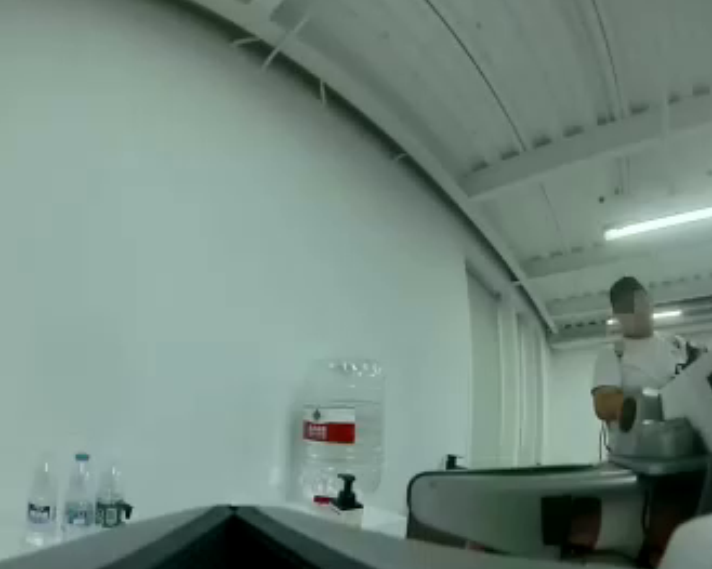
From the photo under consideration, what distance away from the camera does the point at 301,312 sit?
1181mm

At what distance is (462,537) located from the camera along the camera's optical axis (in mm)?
120

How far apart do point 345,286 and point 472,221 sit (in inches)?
77.88

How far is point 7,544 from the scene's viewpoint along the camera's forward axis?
258 millimetres

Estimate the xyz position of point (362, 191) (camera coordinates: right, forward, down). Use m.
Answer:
(0.044, 1.740, -0.475)

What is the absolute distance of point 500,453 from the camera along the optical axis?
11.334 ft

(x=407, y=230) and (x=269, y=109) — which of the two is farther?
(x=407, y=230)

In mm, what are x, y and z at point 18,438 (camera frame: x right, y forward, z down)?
(-699, 392, 319)

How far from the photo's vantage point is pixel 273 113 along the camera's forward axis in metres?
1.365

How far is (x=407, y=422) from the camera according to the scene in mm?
1598

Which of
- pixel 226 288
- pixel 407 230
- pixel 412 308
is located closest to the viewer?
pixel 226 288

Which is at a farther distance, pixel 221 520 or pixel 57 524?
pixel 57 524

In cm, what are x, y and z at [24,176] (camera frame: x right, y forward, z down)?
(-78.7, 53.9, -32.9)

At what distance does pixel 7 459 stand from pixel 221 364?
2.048 ft

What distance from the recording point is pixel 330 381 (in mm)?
962

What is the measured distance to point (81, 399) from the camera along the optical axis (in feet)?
1.751

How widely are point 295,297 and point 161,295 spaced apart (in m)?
0.503

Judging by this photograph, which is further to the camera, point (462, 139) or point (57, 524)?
point (462, 139)

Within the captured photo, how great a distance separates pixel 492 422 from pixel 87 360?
3.491m

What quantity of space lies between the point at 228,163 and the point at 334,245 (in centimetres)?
55.6

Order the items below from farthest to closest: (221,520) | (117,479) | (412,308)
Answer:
(412,308)
(117,479)
(221,520)

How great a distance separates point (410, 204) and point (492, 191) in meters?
0.754

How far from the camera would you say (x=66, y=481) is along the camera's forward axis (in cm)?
44.5
